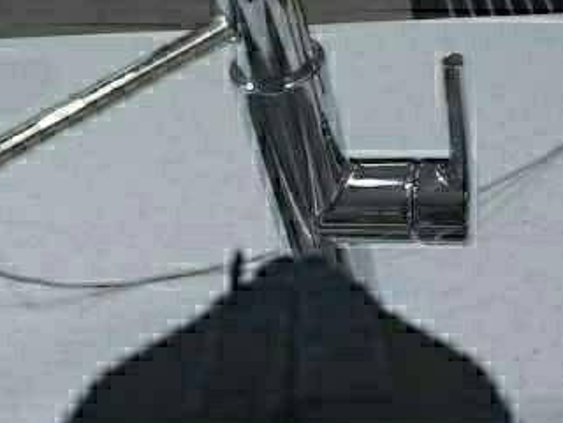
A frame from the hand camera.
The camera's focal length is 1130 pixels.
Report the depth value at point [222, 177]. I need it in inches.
32.1
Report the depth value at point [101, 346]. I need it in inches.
28.2
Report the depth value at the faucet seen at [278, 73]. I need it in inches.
17.1
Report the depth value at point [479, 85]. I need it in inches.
32.8
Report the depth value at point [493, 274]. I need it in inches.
27.0
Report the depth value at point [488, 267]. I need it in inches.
27.3
